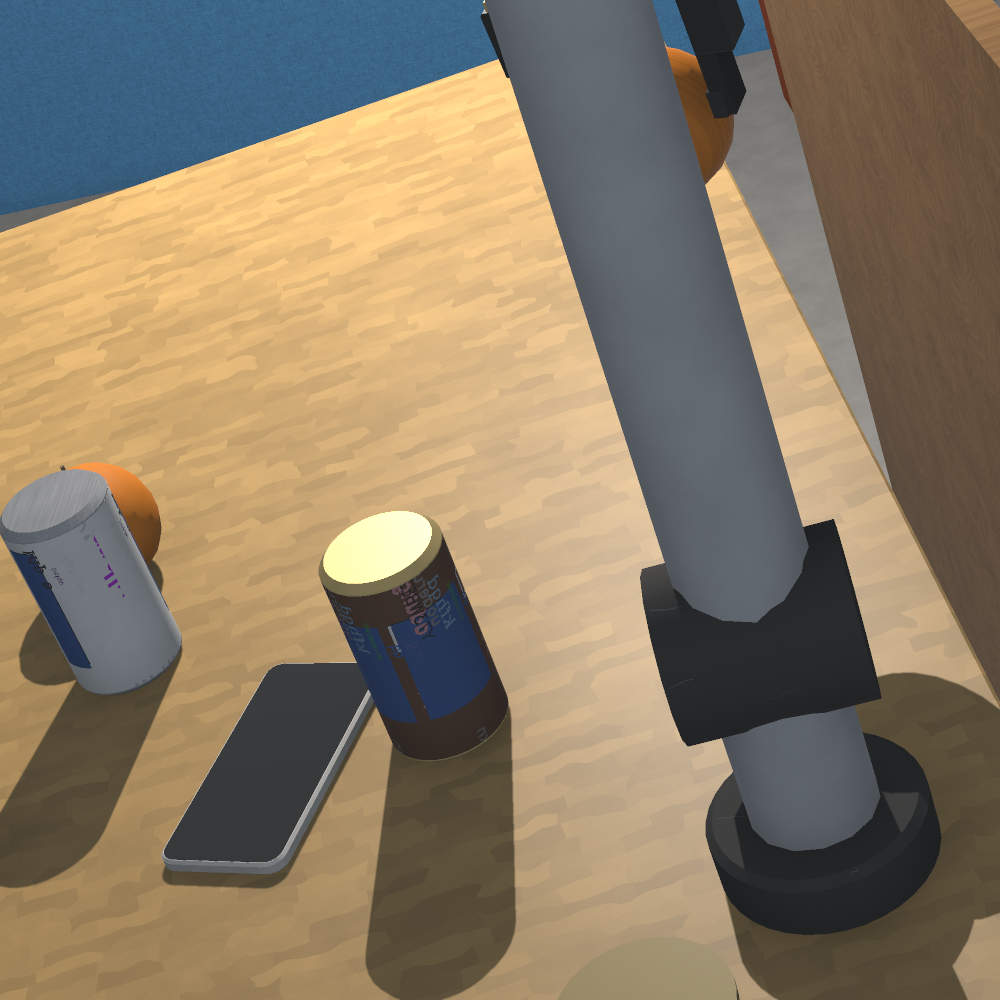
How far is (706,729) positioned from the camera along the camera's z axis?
999 mm

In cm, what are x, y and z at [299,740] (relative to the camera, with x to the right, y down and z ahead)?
(-10.8, 13.0, 127.0)

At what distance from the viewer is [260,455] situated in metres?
1.541

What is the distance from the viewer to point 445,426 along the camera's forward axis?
1.500m

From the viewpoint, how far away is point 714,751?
1.174 metres

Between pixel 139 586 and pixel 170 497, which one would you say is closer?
pixel 139 586

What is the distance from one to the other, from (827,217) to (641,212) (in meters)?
1.156

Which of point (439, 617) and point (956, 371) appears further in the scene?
point (956, 371)

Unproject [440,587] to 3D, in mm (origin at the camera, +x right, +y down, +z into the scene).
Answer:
(-30, 44, 1180)

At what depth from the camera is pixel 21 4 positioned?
4.049 metres

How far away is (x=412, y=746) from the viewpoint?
4.023 ft

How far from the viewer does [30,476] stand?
5.290ft

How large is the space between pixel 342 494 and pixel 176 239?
1.487ft

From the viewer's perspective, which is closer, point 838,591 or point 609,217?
point 609,217

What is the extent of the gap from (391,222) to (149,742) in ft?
1.852

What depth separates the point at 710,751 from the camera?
3.854 feet

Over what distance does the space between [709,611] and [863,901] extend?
16.0 centimetres
